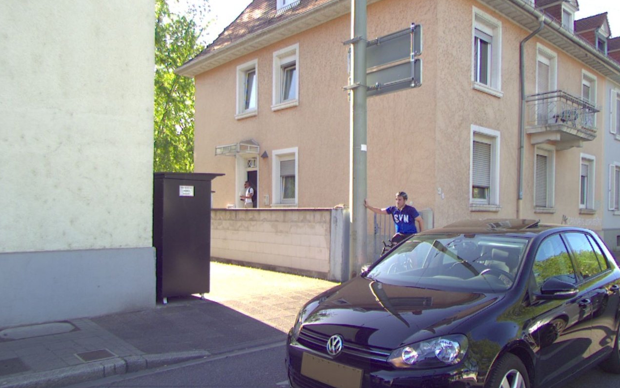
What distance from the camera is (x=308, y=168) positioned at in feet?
51.6

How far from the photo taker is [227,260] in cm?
1286

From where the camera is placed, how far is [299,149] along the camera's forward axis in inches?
629

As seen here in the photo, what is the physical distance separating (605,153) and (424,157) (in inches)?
498

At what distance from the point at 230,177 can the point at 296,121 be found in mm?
4122

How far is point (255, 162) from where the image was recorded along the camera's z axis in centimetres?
1833

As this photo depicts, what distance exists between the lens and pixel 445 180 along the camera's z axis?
41.6 feet

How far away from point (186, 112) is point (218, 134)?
11476mm

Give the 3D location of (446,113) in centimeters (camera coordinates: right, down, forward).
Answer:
(342, -195, 1270)

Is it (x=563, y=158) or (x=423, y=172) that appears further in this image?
(x=563, y=158)

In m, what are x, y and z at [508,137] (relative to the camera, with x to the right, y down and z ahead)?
(5.88, -1.61, 15.07)

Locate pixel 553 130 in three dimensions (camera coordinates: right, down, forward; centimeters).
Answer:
(759, -190, 1597)

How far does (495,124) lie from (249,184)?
843 cm

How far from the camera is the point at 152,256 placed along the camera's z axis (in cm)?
698

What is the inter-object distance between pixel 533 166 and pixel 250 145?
9573 mm

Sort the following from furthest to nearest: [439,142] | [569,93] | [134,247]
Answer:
[569,93] > [439,142] > [134,247]

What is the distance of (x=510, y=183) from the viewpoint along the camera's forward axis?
1519cm

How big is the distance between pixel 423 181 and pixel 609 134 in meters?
13.4

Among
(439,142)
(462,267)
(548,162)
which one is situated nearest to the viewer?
(462,267)

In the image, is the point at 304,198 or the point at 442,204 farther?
the point at 304,198

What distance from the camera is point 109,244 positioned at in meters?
6.61

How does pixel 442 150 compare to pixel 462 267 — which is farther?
pixel 442 150

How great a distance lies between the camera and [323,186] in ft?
49.9
